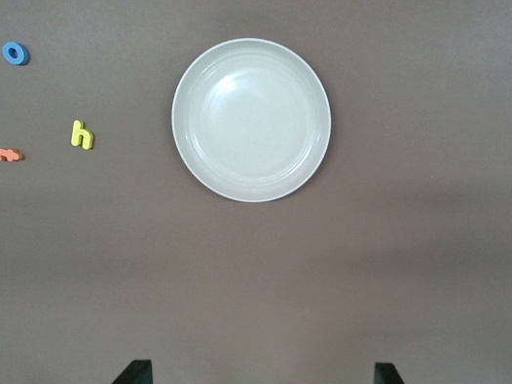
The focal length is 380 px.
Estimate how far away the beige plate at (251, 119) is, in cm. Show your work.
Actual size ≈ 20.0 cm
Edge pixels: (251, 38), (251, 202)
Apparent size = 202 - 38 = 164 px
Distance = focal length * actual size / apparent size = 380 * 20.0 / 164 = 46.3 cm
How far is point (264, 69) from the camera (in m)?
0.46
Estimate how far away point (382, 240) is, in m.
0.55
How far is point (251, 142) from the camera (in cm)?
49.6
